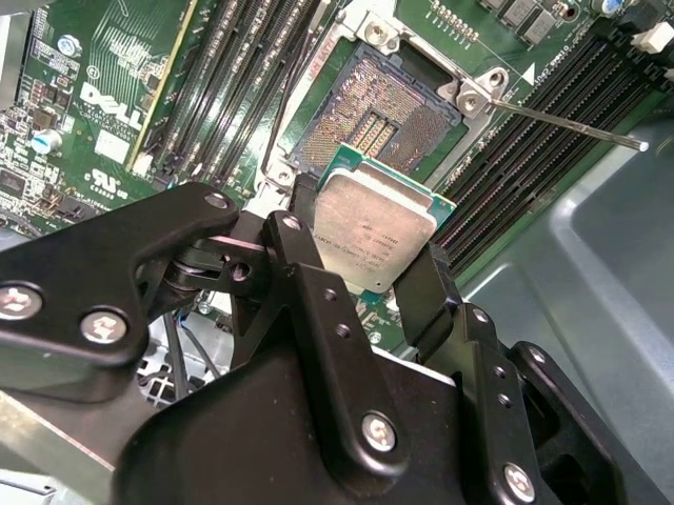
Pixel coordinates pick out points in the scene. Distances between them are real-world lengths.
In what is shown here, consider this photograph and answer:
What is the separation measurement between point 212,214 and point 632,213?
0.162 meters

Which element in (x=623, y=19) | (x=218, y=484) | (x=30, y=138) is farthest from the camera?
(x=30, y=138)

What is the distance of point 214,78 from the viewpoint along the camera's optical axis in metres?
0.166

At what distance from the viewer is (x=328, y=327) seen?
3.09 inches

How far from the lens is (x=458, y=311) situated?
12.2 cm

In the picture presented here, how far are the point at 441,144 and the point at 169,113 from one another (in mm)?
115

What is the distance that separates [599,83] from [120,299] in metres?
0.186

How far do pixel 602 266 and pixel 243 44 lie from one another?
0.165 m

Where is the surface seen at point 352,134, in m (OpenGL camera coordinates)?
(0.007, 0.049, -0.178)

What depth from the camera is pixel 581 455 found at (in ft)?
0.300

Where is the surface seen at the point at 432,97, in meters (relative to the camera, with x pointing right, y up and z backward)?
(0.039, 0.061, -0.167)

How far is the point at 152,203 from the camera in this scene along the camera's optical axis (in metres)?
0.095

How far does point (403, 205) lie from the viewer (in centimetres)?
14.1

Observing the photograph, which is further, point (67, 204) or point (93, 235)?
point (67, 204)

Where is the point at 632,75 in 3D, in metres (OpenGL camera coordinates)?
(0.116, 0.068, -0.160)

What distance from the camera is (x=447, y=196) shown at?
0.195 meters

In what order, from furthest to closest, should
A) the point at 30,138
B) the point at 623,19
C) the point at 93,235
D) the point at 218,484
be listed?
the point at 30,138 > the point at 623,19 > the point at 93,235 > the point at 218,484

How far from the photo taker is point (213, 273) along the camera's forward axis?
0.108 metres

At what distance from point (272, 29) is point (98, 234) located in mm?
114

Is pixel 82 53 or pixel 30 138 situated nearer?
pixel 82 53

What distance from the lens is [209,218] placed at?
10.1 centimetres

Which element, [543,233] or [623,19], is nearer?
[623,19]

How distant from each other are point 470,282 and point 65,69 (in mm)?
210
